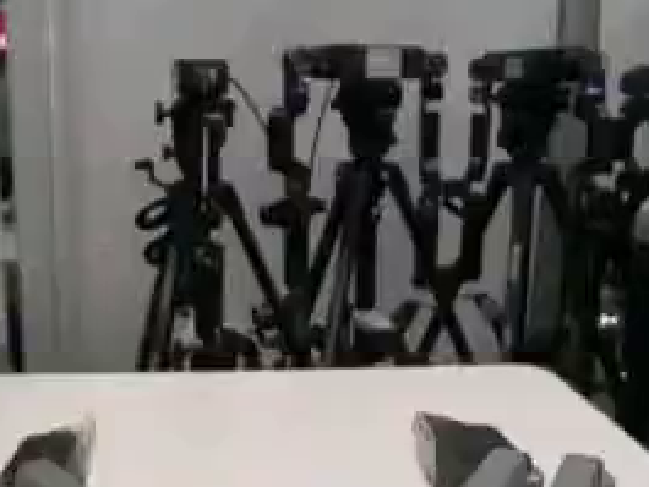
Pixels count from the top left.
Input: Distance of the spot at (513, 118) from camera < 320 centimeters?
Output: Yes.
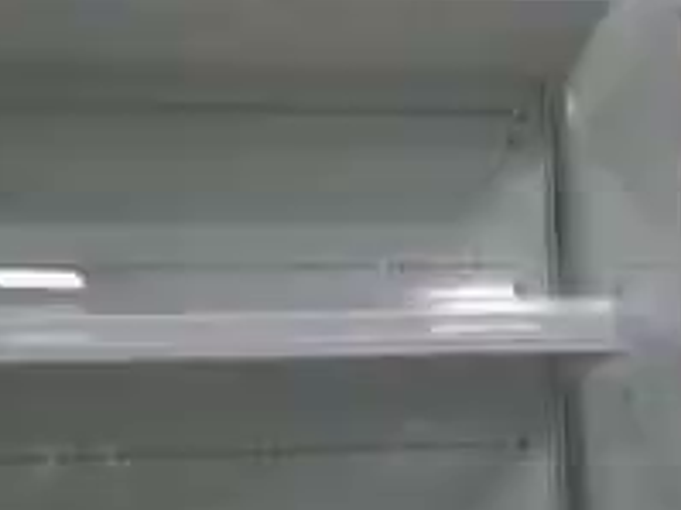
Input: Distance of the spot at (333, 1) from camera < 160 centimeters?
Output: Yes.
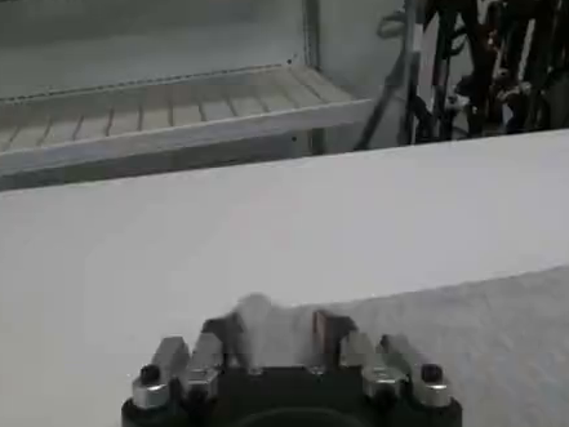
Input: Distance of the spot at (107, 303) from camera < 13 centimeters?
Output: No.
